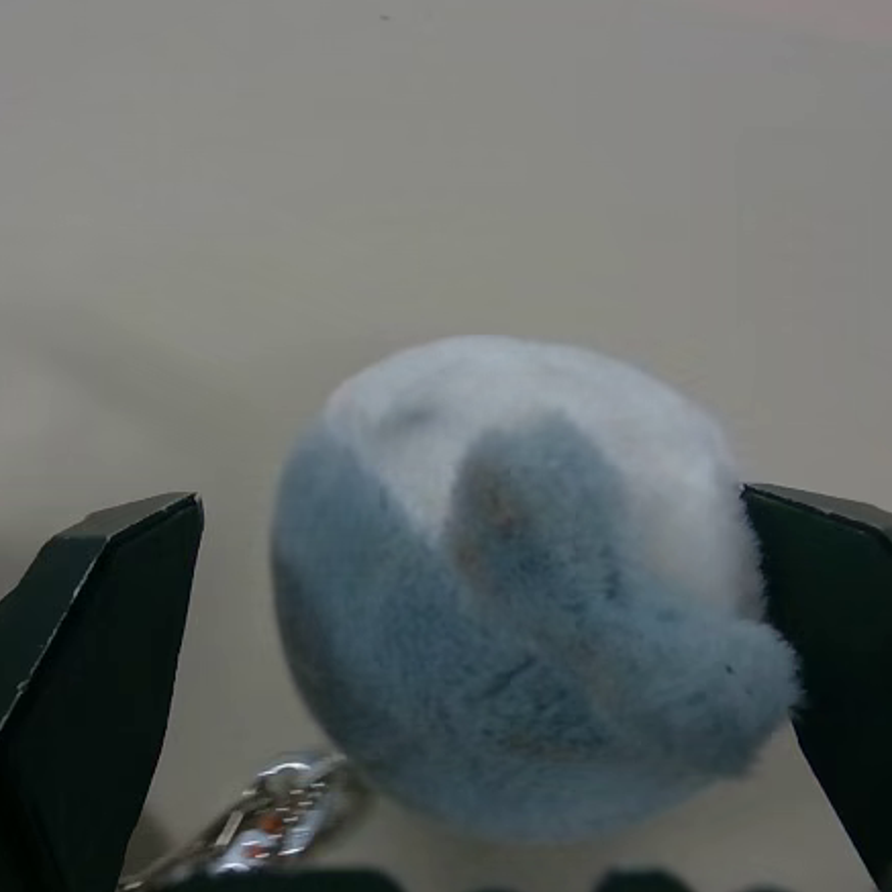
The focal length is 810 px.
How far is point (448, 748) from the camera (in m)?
0.079
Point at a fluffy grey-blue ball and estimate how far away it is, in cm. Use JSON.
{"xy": [515, 576], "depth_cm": 7.4}
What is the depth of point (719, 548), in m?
0.086
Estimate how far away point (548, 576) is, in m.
0.072
